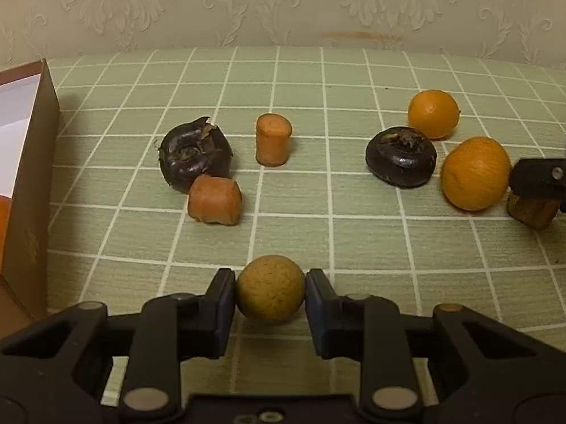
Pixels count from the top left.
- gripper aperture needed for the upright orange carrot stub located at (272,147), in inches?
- 0.8 in
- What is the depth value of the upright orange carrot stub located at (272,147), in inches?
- 9.0 in
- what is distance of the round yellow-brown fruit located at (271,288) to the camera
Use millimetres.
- 132 mm
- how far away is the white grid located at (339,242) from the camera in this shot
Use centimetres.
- 19.3 cm
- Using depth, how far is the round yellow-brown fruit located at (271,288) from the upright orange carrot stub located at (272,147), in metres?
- 0.110 m
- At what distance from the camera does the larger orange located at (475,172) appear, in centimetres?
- 18.4 cm
